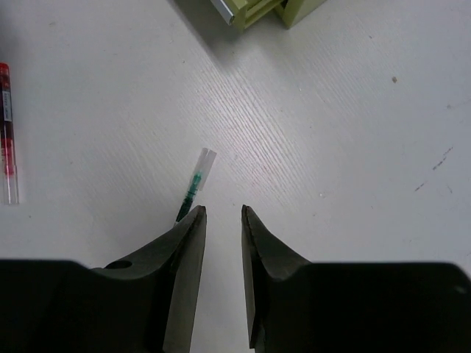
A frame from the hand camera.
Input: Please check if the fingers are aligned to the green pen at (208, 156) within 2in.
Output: No.
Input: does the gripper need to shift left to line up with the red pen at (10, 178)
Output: Yes.
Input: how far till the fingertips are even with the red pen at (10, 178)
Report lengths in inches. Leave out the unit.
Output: 4.1
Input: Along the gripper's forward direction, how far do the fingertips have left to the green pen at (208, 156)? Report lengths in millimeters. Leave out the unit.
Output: 134
